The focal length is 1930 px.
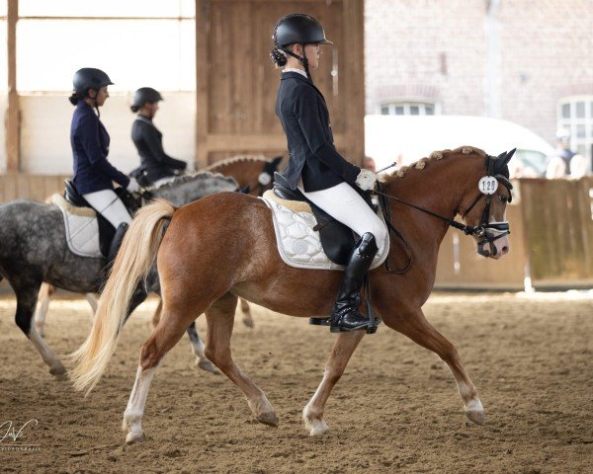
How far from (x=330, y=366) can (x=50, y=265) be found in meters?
3.86

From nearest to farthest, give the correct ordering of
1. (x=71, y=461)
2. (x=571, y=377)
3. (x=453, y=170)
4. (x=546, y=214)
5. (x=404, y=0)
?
(x=71, y=461) → (x=453, y=170) → (x=571, y=377) → (x=546, y=214) → (x=404, y=0)

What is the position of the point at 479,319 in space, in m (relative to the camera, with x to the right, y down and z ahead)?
(2.10, 0.95, 22.11)

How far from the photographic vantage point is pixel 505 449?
9.94 m

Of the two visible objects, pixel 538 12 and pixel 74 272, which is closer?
pixel 74 272

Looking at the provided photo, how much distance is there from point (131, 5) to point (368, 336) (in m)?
11.2

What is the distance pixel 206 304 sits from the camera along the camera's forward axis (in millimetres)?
10523

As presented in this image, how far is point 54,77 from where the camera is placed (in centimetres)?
2916

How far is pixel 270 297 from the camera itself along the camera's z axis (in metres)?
10.9

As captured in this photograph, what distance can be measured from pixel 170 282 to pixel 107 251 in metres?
4.28

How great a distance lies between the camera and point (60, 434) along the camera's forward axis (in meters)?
10.8

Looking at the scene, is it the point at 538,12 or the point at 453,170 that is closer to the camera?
the point at 453,170

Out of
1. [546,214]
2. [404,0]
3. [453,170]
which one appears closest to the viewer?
[453,170]

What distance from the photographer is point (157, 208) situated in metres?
10.9

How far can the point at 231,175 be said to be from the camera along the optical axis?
823 inches

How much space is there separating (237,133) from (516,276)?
4.69 m

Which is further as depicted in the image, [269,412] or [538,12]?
[538,12]

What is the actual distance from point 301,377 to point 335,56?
49.5 feet

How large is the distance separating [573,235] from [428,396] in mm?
15948

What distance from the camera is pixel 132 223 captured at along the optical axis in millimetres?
10797

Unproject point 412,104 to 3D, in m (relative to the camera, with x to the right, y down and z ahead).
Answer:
(3.03, -3.47, 50.31)

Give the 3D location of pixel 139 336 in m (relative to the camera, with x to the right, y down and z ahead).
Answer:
(-1.58, 1.00, 19.39)

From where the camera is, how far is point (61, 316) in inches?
902
